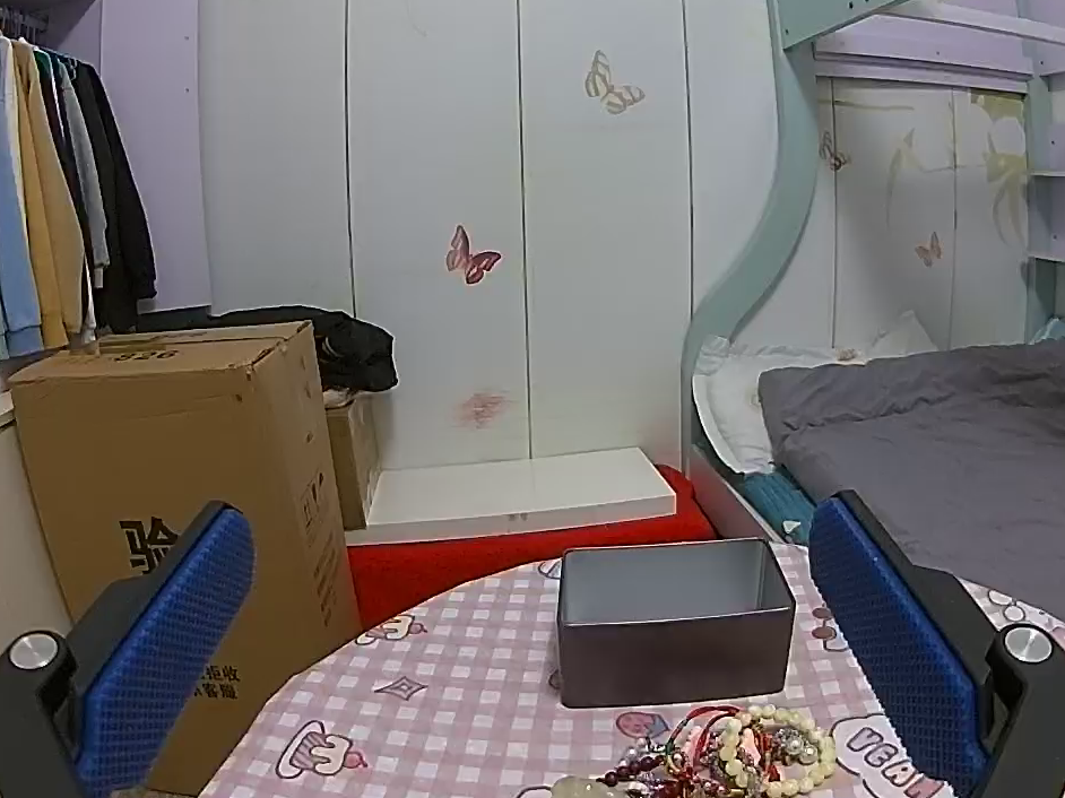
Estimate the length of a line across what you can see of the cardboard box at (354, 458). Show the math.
Real span ~ 27.1 cm
Edge pixels: (346, 391), (363, 527)
Span in pixels = sqrt((363 - 346)**2 + (527 - 391)**2) = 137 px
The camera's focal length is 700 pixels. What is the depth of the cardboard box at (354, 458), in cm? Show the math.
Depth = focal length * real span / span in pixels = 700 * 27.1 / 137 = 138.5 cm
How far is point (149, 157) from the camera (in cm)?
137.4
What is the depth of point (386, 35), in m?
1.478
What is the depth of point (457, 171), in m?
1.539
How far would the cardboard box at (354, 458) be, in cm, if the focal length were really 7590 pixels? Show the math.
Depth = focal length * real span / span in pixels = 7590 * 27.1 / 137 = 1501.4 cm
